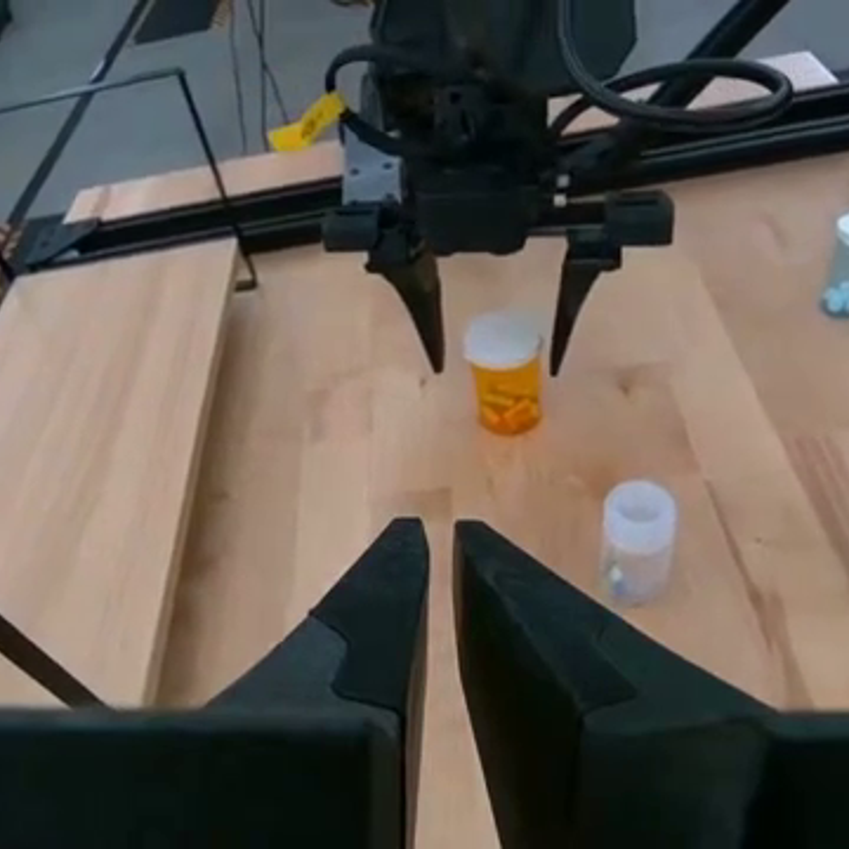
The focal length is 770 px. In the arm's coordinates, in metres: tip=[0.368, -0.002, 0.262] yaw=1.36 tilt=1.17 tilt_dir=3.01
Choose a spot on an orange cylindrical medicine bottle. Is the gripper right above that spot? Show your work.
Orange cylindrical medicine bottle: pixel (505, 380)
Spot straight below the gripper: below the picture
Gap right in the picture ≈ 0.032 m
Gap up in the picture ≈ 0.271 m
Picture right, in the arm's axes = (cos(yaw), sin(yaw)) = (cos(1.36), sin(1.36)) = (0.209, 0.978)
Picture up, in the arm's axes = (-sin(yaw), cos(yaw)) = (-0.978, 0.209)
Move = gap right * picture right + gap up * picture up = 0.032 * (0.209, 0.978) + 0.271 * (-0.978, 0.209) = (-0.258, 0.088) m
Goal = tip + move = (0.368, -0.002) + (-0.258, 0.088) = (0.110, 0.086) m
Distance to move = sqrt((-0.258)^2 + 0.088^2) = 0.273 m
Lined up (within 0.02 m)? 0.273 >= 0.02, so no
